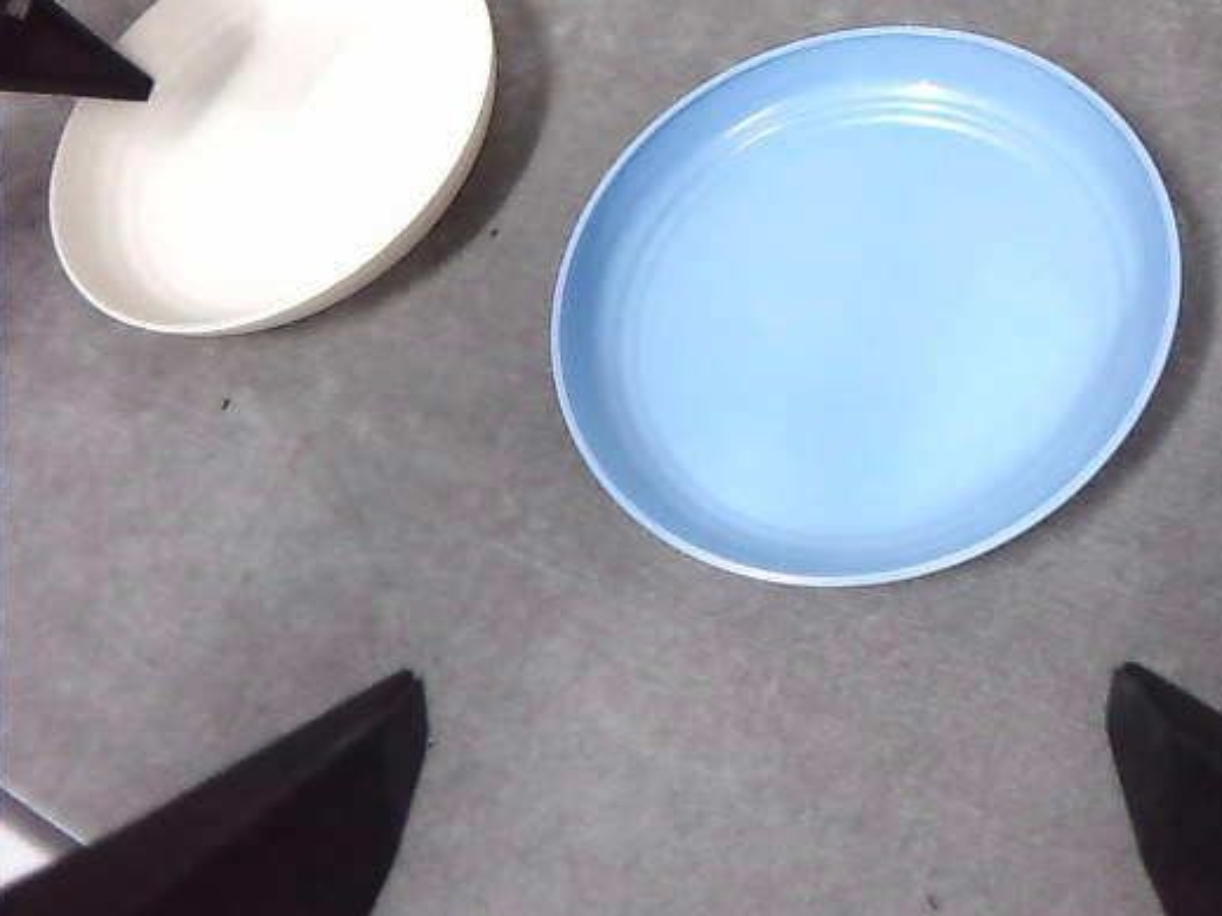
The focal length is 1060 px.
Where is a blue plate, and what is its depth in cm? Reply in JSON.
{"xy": [867, 307], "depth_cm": 35.5}
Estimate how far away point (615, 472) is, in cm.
33.6
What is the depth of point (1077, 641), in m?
0.304
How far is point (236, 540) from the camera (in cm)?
38.4
